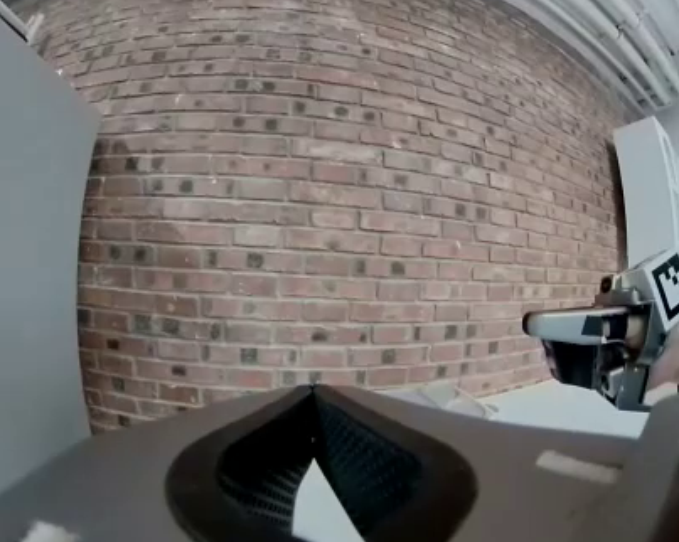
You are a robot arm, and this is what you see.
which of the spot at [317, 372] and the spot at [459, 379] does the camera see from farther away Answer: the spot at [459, 379]
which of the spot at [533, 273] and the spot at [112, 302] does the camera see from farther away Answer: the spot at [533, 273]
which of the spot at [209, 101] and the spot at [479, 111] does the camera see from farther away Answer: the spot at [479, 111]
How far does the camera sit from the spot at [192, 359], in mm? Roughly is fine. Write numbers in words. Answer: five hundred fifty-eight millimetres
